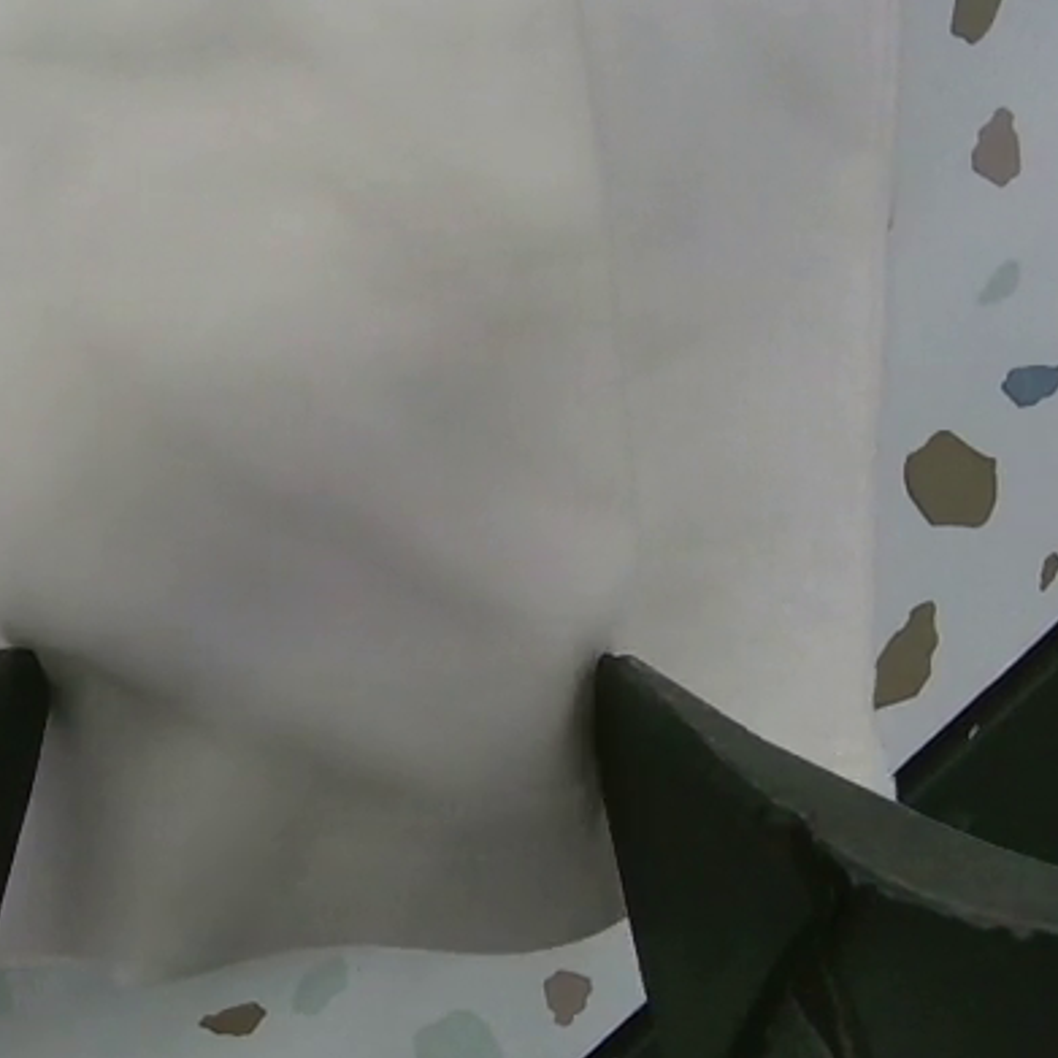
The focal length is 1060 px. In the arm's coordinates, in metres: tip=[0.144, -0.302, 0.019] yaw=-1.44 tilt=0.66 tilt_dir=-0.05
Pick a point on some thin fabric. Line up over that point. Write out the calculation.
Thin fabric: pixel (288, 290)
Spot straight below the gripper: (311, 661)
Gap right in the image ≈ -0.003 m
Gap up in the image ≈ 0.053 m
Image right, in the arm's axes = (cos(yaw), sin(yaw)) = (cos(-1.44), sin(-1.44)) = (0.130, -0.991)
Image up, in the arm's axes = (-sin(yaw), cos(yaw)) = (0.991, 0.130)
Move = gap right · image right + gap up · image up = -0.003 · (0.130, -0.991) + 0.053 · (0.991, 0.130) = (0.052, 0.010) m
Target = tip + move = (0.144, -0.302) + (0.052, 0.010) = (0.196, -0.292) m
Distance to move = √(0.052² + 0.010²) = 0.053 m
Already lined up (within 0.02 m)? 0.053 ≥ 0.02, so no
